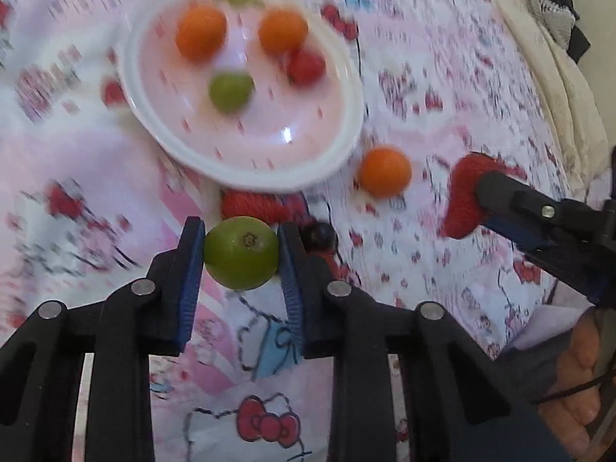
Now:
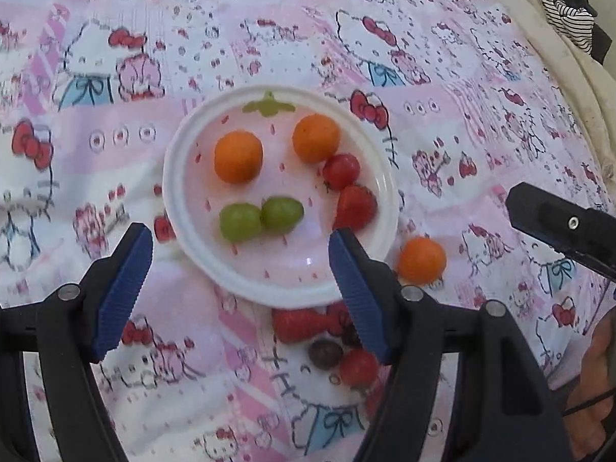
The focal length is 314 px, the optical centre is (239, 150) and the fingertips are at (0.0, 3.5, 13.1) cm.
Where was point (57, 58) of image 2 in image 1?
out of view
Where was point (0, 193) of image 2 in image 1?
out of view
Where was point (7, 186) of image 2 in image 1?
out of view
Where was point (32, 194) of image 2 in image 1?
out of view
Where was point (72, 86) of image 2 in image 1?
out of view
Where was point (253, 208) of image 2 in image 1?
[210, 86]
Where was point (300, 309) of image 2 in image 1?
[254, 193]
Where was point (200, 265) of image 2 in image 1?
[150, 131]
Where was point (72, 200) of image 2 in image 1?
[22, 62]
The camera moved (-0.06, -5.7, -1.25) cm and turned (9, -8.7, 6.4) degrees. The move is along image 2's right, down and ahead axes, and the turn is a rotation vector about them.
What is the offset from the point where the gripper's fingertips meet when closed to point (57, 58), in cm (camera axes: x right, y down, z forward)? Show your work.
Match in image 1: out of view, so can't triangulate
Depth by eye: about 26.9 cm
Right of the camera: about -18.5 cm
Down from the camera: about -9.3 cm
From the fingertips = (right, down, depth) - fingertips = (-18.5, -9.3, 26.9) - (0.0, 3.5, 13.1) = (-18.5, -12.8, 13.8) cm
Between the fingers? no
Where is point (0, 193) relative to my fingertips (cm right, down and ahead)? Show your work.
Match in image 1: out of view, so can't triangulate
Depth by eye: about 19.5 cm
Right of the camera: about -19.1 cm
Down from the camera: about 3.4 cm
From the fingertips = (right, down, depth) - fingertips = (-19.1, 3.4, 19.5) - (0.0, 3.5, 13.1) = (-19.1, -0.1, 6.4) cm
Between the fingers? no
